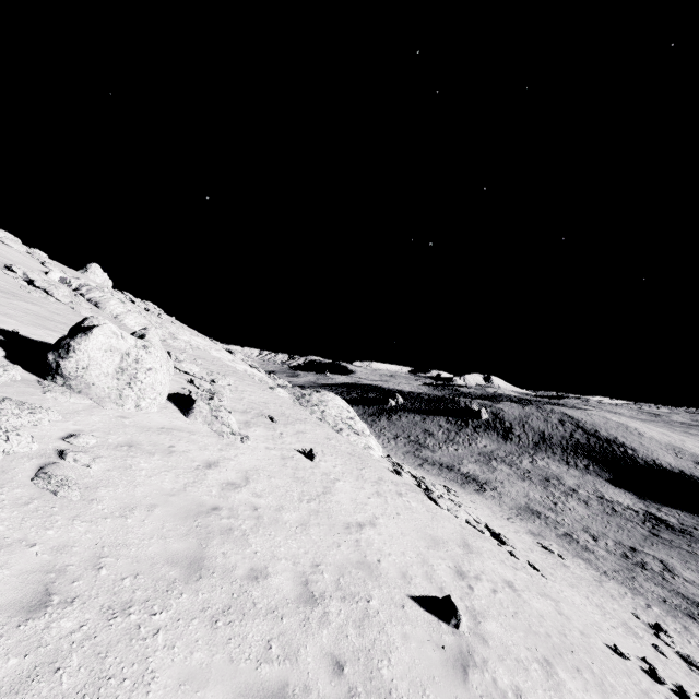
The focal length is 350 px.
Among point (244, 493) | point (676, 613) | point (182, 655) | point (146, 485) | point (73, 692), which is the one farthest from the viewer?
point (676, 613)

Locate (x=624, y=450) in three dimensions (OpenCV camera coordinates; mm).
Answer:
(55900, 20560, 71125)

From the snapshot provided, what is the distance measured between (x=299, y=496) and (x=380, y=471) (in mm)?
9220

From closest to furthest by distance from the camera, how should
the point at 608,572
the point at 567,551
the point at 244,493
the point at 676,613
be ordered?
the point at 244,493, the point at 676,613, the point at 608,572, the point at 567,551

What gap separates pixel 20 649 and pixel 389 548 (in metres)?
8.24

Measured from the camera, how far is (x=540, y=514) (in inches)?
1640

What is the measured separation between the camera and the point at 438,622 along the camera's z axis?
7719 millimetres

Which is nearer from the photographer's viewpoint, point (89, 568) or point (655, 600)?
point (89, 568)

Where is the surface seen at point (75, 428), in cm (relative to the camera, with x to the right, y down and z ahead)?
(-660, 191, 843)

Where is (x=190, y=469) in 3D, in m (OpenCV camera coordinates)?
(-4.24, 3.19, 9.32)

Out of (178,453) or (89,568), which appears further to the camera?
(178,453)

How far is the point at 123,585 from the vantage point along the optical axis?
522 centimetres

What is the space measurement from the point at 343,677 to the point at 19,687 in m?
4.06

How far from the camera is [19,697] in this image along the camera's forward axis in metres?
3.53

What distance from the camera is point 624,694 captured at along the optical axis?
332 inches

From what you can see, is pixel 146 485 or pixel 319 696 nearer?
pixel 319 696

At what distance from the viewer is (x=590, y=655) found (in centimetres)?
967

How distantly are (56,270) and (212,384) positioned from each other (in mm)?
18038

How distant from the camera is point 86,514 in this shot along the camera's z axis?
243 inches

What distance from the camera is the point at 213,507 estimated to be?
8156 millimetres

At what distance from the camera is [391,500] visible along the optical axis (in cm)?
1448

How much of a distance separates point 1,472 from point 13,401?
7.91 feet

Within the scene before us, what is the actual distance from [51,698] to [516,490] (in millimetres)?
55210
